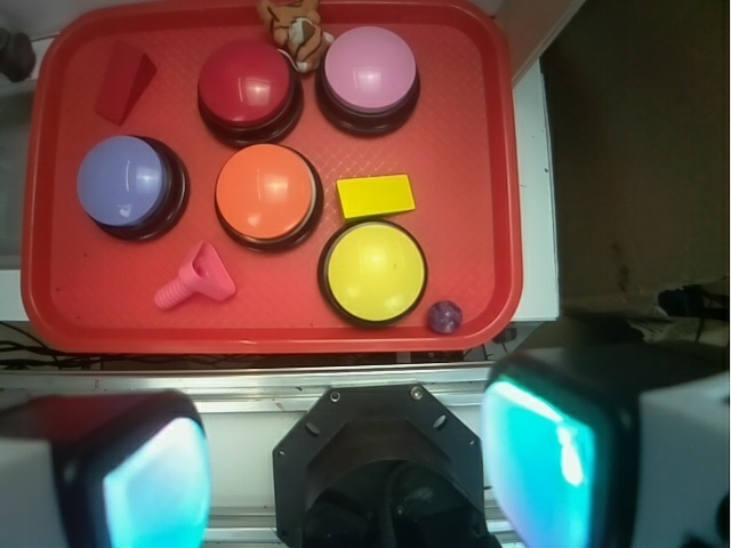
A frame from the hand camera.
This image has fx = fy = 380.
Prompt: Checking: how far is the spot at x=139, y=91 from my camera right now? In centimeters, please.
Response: 31.2 centimeters

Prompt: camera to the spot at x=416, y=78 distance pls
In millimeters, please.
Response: 289 millimeters

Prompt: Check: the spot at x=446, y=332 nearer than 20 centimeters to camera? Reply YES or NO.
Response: NO

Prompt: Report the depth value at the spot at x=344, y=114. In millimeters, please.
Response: 299 millimeters

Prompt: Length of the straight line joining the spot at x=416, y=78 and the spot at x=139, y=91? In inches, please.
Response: 9.2 inches

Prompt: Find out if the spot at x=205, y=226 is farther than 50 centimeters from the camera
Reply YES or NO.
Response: NO

